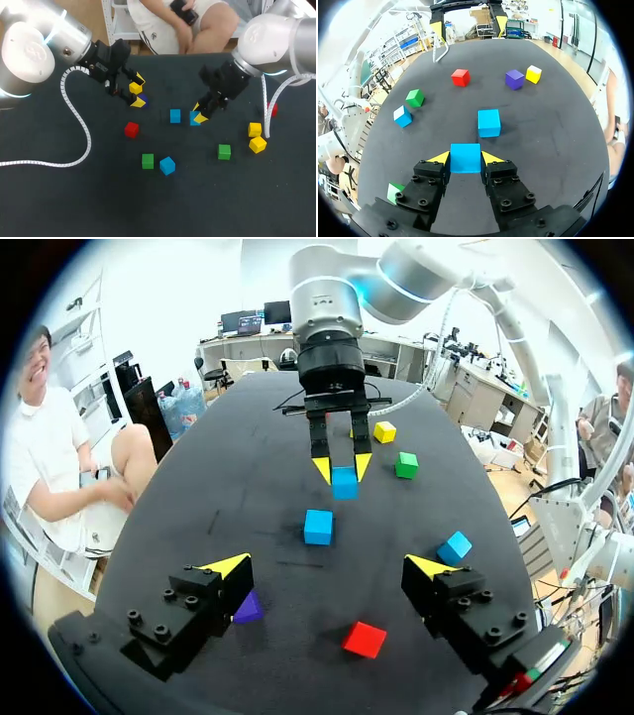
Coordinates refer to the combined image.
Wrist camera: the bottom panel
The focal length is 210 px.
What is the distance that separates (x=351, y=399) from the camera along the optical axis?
0.763 feet

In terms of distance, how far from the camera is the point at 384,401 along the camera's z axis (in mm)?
235

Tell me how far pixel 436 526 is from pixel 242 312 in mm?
3109

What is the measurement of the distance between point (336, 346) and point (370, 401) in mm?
87

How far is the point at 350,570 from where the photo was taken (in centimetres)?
22.3

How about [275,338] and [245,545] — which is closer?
[245,545]

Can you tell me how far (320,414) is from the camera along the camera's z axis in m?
0.245

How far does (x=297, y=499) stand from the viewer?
11.47 inches

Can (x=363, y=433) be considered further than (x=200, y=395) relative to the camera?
No

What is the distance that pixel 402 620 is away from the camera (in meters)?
0.181

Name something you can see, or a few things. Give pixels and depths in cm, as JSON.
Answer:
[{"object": "purple cube", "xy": [248, 607], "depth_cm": 16.0}]

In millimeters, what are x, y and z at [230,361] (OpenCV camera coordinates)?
(-712, -888, 1237)

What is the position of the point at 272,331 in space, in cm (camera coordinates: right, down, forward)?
(-65.3, -178.7, 195.6)

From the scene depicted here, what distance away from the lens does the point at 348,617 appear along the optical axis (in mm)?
185

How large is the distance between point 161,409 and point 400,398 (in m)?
1.912

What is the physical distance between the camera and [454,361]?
160.8cm

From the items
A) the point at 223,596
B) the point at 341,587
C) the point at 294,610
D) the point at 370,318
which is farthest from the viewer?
the point at 370,318

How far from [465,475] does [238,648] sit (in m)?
0.458
